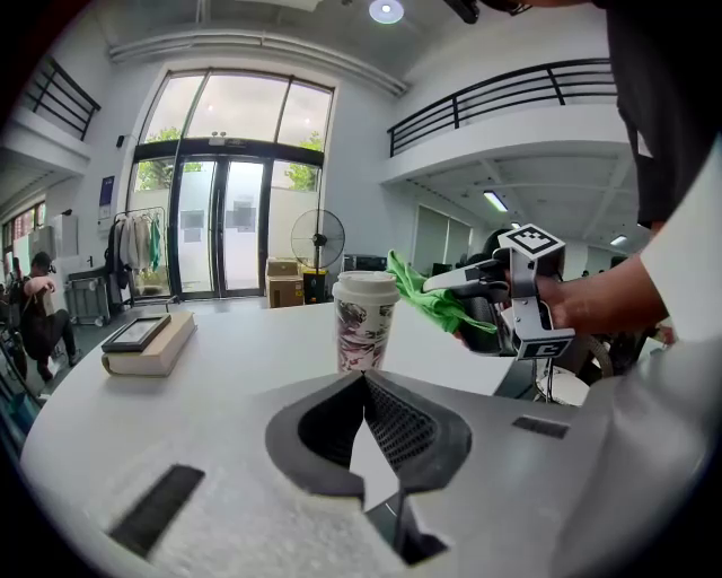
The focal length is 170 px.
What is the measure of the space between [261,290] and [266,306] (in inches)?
20.35

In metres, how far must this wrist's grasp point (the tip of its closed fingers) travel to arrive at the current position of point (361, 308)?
0.090

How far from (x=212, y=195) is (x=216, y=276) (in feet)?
4.369

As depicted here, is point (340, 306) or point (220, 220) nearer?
point (340, 306)

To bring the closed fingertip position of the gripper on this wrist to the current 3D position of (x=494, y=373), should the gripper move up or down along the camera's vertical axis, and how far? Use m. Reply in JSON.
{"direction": "down", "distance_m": 0.139}

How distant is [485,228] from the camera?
5.704 meters

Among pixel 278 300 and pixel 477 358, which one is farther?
pixel 278 300

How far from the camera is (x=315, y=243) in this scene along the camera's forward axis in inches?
87.64

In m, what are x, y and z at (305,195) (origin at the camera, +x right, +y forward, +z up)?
(-1.048, 2.864, 1.718)

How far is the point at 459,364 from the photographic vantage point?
34.6 centimetres

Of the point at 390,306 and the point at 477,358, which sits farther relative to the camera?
the point at 477,358

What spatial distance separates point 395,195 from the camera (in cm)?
352.2

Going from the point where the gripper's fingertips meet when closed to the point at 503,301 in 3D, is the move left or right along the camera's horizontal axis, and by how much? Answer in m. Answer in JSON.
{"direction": "right", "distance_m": 0.164}

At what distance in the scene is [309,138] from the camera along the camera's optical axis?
2551mm

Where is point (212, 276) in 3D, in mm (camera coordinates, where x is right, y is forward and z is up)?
(-2497, 2323, 200)

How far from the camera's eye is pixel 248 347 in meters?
0.340

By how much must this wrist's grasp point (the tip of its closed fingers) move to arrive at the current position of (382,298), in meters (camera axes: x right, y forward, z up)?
(0.017, 0.085, 0.041)

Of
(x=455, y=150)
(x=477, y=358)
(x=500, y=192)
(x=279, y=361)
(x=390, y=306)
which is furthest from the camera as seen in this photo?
(x=500, y=192)

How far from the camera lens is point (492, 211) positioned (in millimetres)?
4221

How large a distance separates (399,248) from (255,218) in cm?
309.7

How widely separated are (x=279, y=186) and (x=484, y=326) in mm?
3427

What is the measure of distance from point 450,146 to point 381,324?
297.2 cm

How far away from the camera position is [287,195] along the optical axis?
269.4cm

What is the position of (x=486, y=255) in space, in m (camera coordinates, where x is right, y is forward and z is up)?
(0.639, 0.748, 0.165)

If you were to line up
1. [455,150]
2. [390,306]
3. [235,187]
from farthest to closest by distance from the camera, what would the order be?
[235,187] > [455,150] > [390,306]

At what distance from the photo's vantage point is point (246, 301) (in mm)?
2573

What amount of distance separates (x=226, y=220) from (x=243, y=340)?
299.2cm
